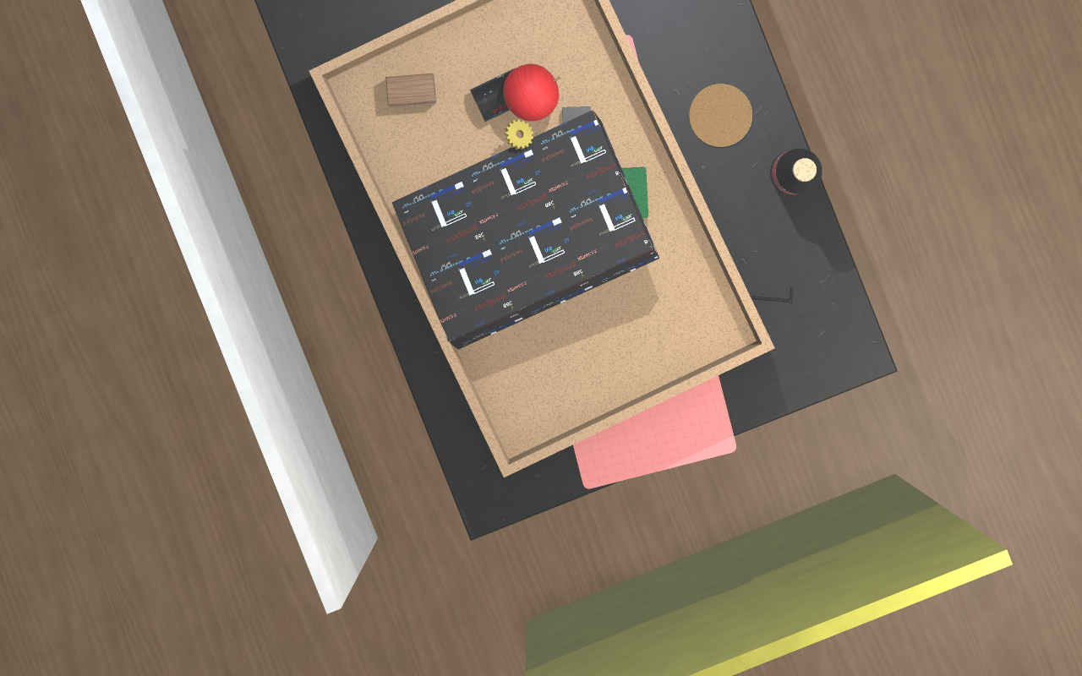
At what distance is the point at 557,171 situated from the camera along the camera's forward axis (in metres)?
4.60

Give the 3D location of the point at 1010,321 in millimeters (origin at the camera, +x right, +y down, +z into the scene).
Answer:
(767, -27, 5629)

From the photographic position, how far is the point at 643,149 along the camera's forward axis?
469.4 cm

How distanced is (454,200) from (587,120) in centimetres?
20.8

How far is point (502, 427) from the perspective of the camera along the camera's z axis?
4706mm

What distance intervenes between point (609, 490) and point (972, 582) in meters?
0.61

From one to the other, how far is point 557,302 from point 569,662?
0.57 m

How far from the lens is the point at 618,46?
4624 millimetres

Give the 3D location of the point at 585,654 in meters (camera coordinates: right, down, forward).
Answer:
(0.063, 0.451, 4.903)

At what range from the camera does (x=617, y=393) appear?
15.434 feet

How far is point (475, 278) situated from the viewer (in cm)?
459.2

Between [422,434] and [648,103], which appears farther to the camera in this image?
[422,434]

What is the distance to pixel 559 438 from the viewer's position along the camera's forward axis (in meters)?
4.62

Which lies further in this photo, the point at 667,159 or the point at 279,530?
the point at 279,530

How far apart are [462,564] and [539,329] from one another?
3.354ft

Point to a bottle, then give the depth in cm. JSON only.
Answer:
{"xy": [795, 171], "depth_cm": 446.7}

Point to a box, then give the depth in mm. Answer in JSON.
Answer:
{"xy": [525, 230], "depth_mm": 4590}

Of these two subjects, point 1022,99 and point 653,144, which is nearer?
point 653,144

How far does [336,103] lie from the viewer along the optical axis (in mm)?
4629
